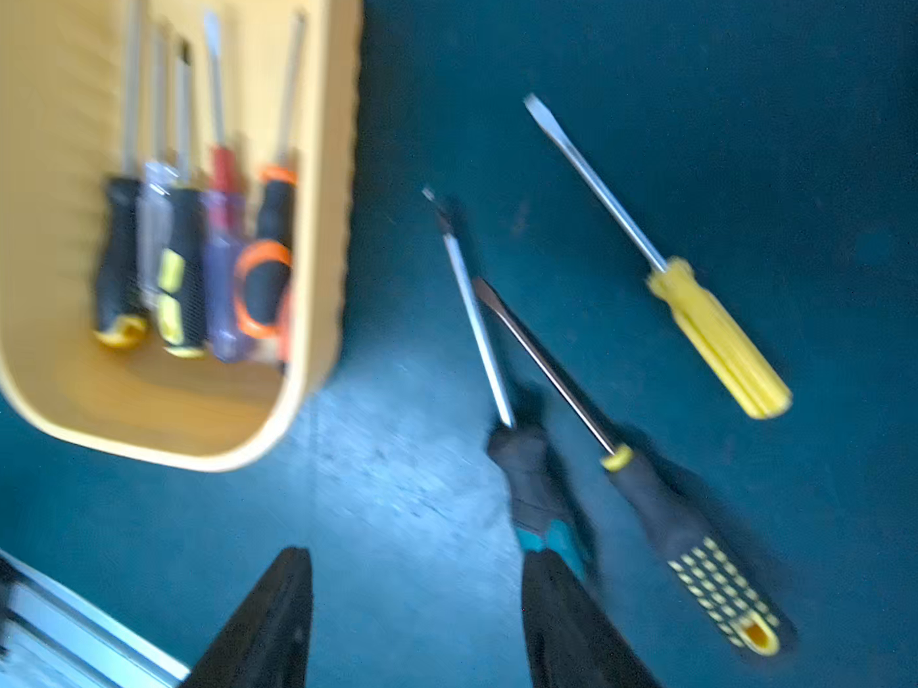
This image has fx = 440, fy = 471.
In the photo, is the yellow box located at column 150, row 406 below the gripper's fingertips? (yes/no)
No.
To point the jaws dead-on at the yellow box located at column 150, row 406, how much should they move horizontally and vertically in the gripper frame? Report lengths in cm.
You'd move 13 centimetres to the left and 5 centimetres down.
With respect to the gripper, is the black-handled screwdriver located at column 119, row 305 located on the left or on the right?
My answer: left.
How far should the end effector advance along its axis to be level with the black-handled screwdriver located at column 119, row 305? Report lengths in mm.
Around 159 millimetres to go.
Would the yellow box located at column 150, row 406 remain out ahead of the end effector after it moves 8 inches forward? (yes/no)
No.
